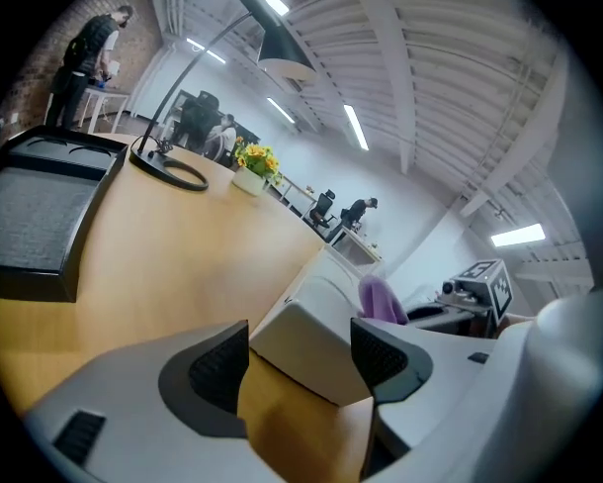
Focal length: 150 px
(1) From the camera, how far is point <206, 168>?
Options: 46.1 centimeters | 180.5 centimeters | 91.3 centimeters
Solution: 46.1 centimeters
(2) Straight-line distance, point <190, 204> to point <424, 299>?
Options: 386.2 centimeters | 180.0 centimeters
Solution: 386.2 centimeters
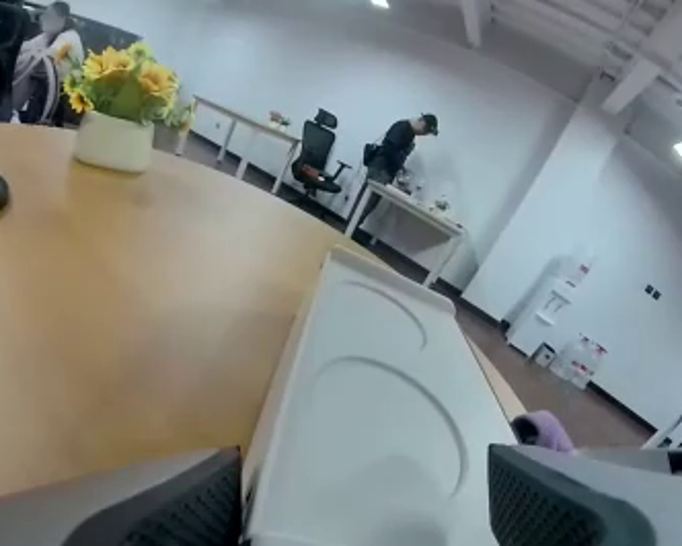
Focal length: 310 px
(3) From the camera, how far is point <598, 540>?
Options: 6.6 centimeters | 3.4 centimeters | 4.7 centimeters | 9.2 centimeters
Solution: 3.4 centimeters
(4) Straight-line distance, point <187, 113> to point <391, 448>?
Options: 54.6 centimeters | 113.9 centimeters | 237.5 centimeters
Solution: 54.6 centimeters
